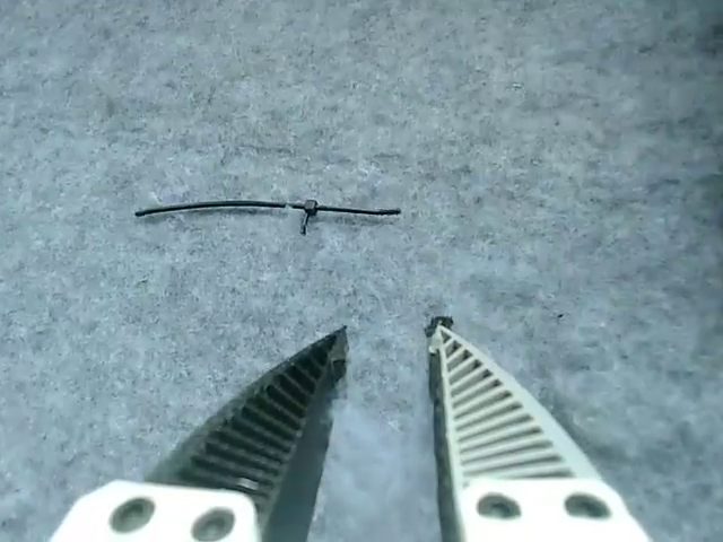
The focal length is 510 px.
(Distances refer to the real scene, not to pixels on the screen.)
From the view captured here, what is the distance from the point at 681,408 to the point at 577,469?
0.10m

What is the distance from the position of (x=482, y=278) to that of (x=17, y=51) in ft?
0.85

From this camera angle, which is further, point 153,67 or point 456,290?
point 153,67

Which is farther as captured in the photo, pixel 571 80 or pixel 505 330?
pixel 571 80

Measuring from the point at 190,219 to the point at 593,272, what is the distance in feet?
0.51

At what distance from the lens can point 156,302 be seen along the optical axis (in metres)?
0.20

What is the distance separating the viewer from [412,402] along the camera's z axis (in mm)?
171

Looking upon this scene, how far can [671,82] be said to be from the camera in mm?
185

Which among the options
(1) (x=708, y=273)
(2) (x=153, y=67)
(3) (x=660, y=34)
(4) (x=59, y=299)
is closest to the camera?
(1) (x=708, y=273)

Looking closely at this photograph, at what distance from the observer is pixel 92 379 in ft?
0.65

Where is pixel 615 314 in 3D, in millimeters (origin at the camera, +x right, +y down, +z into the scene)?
(83, 14, 166)

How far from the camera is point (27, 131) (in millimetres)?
243

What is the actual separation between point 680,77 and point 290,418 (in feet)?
0.60

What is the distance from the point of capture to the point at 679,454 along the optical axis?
151mm

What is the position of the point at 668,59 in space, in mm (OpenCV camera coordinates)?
(114, -78, 188)

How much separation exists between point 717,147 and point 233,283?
0.591ft

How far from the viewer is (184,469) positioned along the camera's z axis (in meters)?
0.09

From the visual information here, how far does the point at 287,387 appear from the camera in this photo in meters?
0.11

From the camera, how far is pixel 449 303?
178mm

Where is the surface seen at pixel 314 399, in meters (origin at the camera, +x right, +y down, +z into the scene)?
(-0.010, 0.028, 0.112)

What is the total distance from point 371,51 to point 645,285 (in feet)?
0.46

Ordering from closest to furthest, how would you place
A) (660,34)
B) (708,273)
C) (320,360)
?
(320,360) → (708,273) → (660,34)

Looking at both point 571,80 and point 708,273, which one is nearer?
point 708,273
